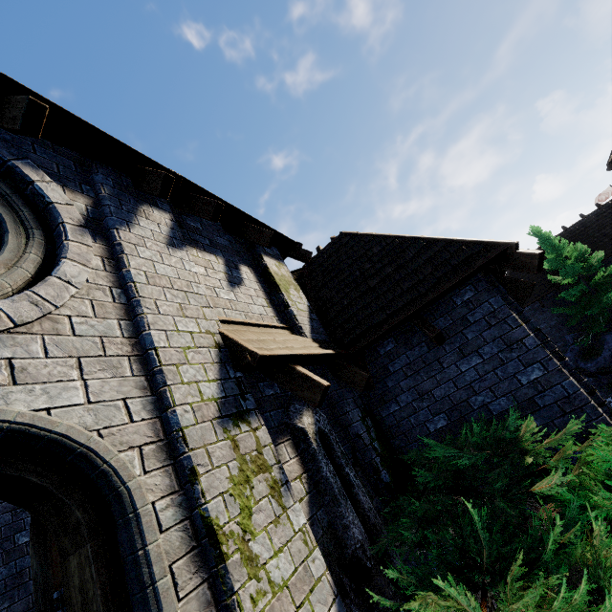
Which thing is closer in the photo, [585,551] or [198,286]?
[585,551]

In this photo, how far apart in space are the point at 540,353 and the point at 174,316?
5.07 m

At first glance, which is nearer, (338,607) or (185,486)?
(185,486)

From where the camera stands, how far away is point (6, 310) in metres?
2.03

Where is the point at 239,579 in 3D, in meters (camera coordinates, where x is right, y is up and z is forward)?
(-0.44, -1.83, 2.04)

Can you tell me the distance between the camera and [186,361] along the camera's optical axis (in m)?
2.86

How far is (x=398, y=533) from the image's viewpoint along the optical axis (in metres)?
3.49

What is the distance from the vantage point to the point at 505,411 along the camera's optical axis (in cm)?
466

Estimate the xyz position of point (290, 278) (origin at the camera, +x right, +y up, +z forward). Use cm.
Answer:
(-33, 57, 644)

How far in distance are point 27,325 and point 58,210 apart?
1360 millimetres

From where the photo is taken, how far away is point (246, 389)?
3.25 metres

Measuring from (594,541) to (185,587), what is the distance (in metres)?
2.91

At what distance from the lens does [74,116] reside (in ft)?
10.7

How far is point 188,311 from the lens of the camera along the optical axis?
3318 mm

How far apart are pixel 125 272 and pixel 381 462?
421 cm

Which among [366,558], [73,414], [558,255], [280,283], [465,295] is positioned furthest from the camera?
[558,255]

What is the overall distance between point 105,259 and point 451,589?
3879mm

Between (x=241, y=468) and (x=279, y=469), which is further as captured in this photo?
(x=279, y=469)

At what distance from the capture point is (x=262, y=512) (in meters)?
2.49

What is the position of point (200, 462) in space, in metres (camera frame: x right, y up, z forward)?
(-0.81, -1.20, 2.34)

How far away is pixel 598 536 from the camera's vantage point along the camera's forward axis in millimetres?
2275

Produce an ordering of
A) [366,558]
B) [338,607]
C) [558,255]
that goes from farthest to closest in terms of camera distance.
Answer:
1. [558,255]
2. [366,558]
3. [338,607]

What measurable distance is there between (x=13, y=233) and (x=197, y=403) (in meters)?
2.11
